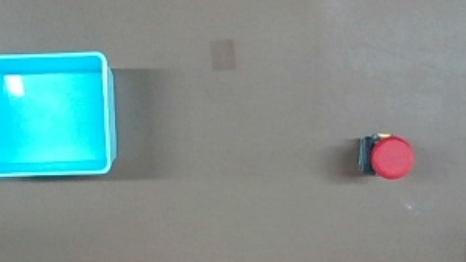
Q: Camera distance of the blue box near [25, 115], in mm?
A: About 600 millimetres
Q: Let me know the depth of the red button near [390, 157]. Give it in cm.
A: About 54.0 centimetres
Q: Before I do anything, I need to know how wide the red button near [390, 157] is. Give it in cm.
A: About 4.0 centimetres
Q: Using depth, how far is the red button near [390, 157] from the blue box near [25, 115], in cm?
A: About 35.7 centimetres
